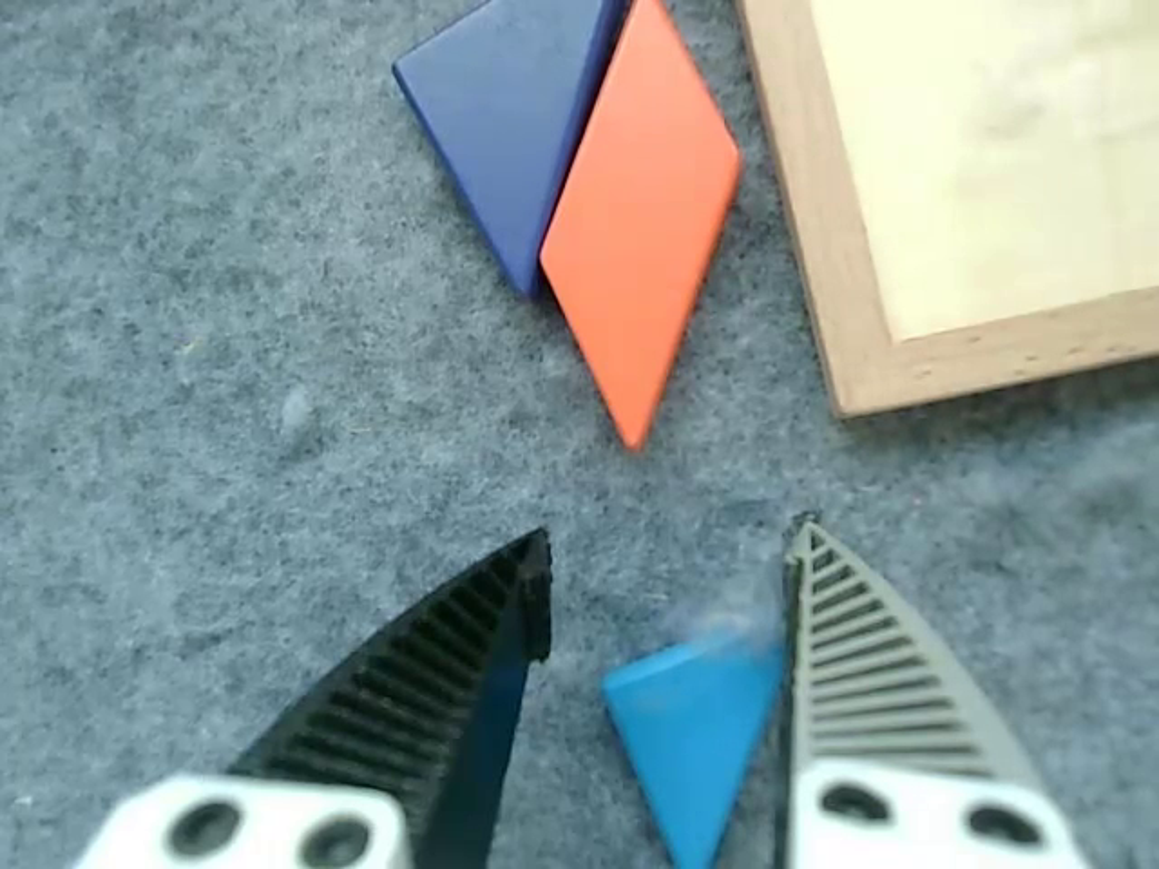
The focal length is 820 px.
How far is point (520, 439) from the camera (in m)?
0.14
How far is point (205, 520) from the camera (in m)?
0.14
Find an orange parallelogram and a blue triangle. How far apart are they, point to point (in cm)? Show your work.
Orange parallelogram: at (649, 189), depth ≈ 12.4 cm
Blue triangle: at (500, 89), depth ≈ 12.9 cm
Gap in the image plane ≈ 2.9 cm
Depth gap = 12.9 − 12.4 = 0.5 cm
Total distance = √(gap in the image plane² + depth gap²) = √(2.9² + 0.5²) = 2.9 cm
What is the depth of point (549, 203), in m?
0.13
